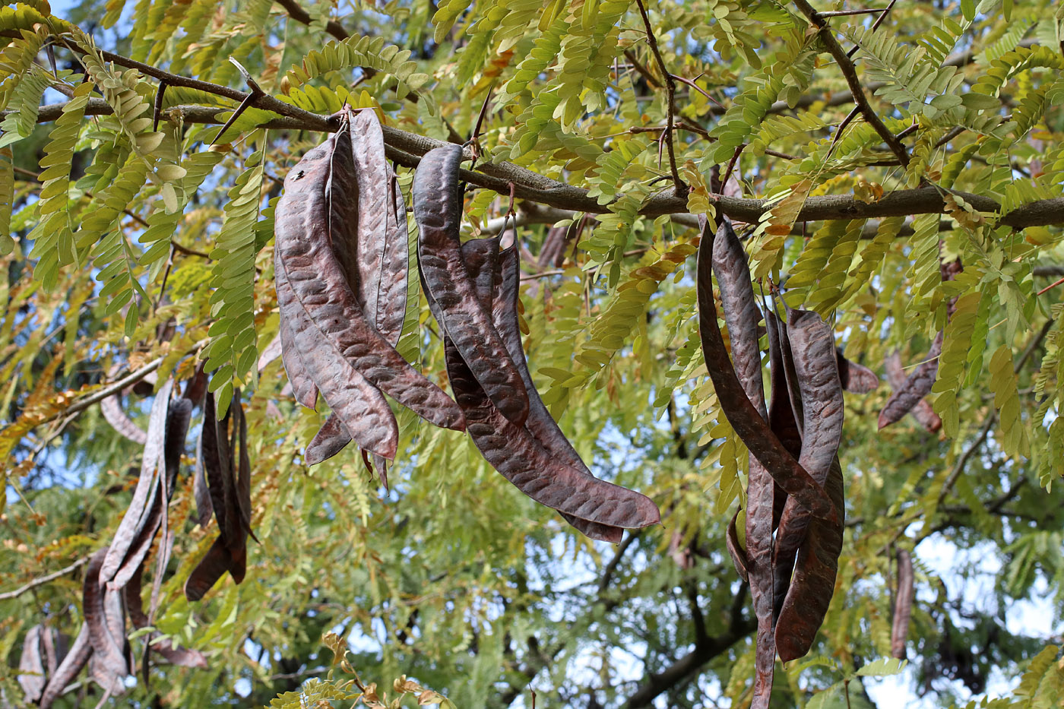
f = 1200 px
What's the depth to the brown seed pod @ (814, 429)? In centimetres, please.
63.8 cm

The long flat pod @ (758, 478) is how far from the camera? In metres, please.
0.646 m

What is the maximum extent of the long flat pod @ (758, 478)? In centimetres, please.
26.1 cm

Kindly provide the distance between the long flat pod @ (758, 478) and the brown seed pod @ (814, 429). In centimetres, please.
4.0 cm

